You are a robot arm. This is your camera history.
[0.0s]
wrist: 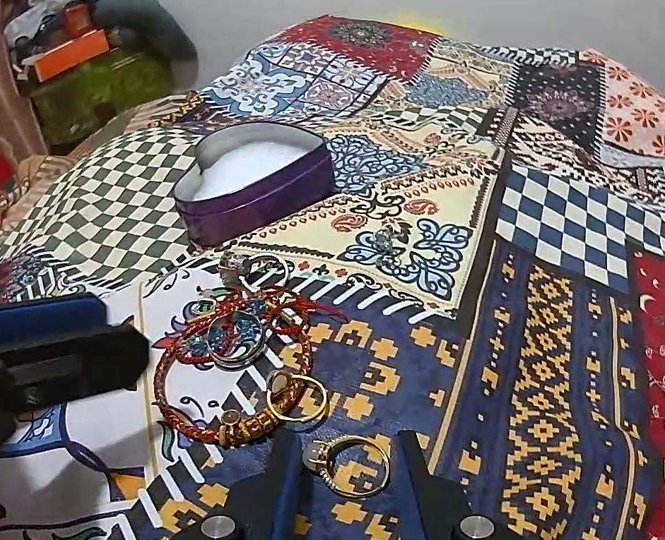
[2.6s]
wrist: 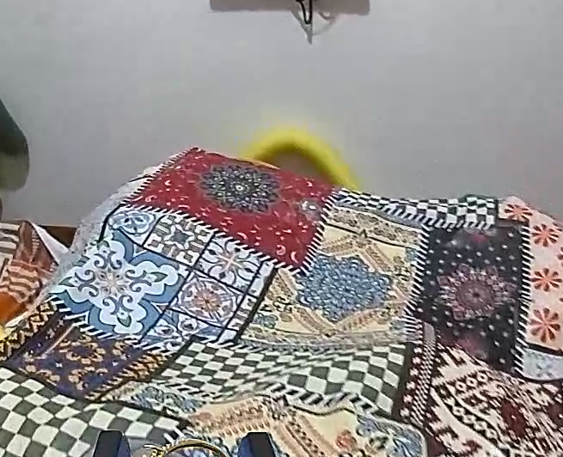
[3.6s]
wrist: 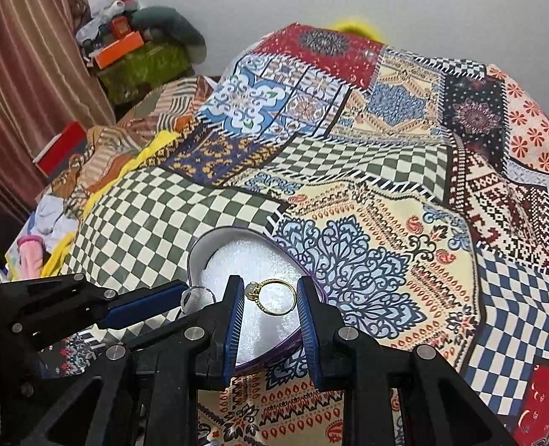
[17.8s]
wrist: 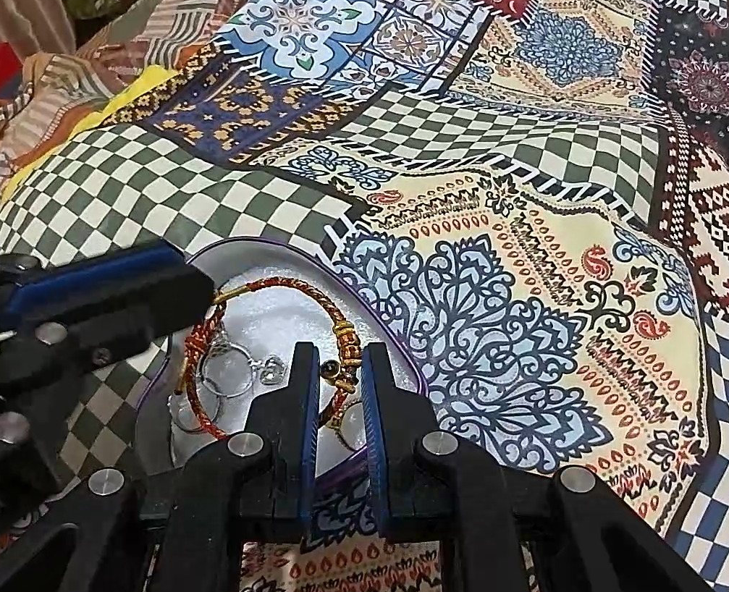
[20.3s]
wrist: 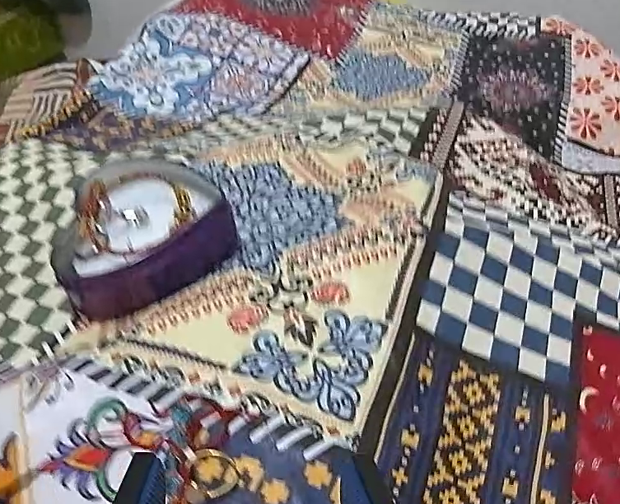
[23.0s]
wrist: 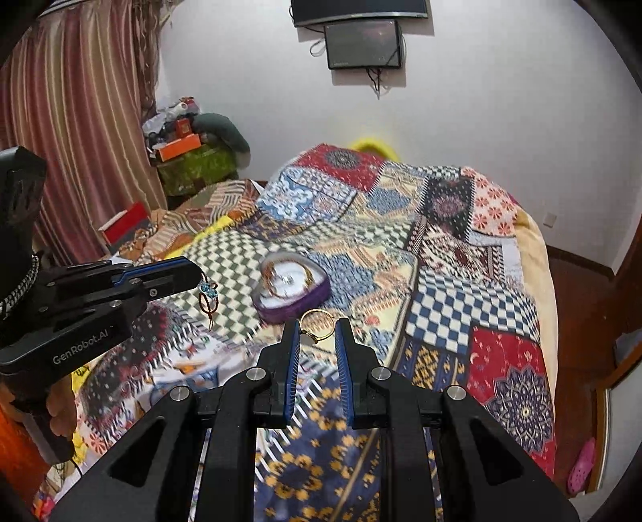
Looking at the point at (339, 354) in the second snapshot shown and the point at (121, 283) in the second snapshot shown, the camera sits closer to the point at (339, 354) in the second snapshot shown.
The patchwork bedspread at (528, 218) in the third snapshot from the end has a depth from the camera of 200 mm.
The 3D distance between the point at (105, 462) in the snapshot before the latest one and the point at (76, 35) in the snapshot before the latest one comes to 1862 mm.
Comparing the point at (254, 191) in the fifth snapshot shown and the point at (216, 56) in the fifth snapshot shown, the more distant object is the point at (216, 56) in the fifth snapshot shown.
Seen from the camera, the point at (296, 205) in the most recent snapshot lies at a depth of 588 mm.
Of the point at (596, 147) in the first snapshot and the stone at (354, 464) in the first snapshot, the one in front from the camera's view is the stone at (354, 464) in the first snapshot.
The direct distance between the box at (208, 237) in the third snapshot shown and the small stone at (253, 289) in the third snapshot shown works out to 53 mm.
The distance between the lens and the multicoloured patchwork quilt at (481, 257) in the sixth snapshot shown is 456 mm.
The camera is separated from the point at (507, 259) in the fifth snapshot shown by 257 mm.
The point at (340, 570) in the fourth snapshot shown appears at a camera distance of 120 mm.
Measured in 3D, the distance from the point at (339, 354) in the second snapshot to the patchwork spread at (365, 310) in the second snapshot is 167 mm.
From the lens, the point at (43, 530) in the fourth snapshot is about 50 mm away.
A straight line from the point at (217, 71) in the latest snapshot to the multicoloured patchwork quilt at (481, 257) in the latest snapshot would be 1926 mm long.
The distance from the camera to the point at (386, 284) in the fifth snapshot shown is 234 mm.
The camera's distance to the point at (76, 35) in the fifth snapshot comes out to 1611 mm.
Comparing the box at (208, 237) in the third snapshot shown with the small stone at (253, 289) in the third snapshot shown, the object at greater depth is the box.
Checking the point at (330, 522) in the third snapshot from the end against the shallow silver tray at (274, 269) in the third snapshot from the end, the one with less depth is the point at (330, 522) in the third snapshot from the end.
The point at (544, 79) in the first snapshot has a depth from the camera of 587 mm.
